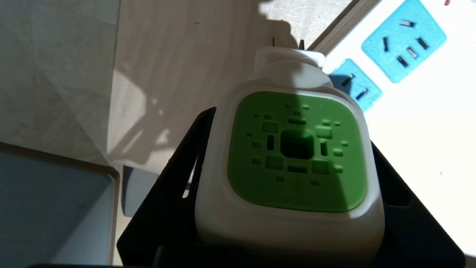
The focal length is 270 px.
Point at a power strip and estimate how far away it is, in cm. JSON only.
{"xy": [411, 11], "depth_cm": 17.0}
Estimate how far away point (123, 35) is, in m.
0.203
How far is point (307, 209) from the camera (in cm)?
6.9
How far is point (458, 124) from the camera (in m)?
0.204
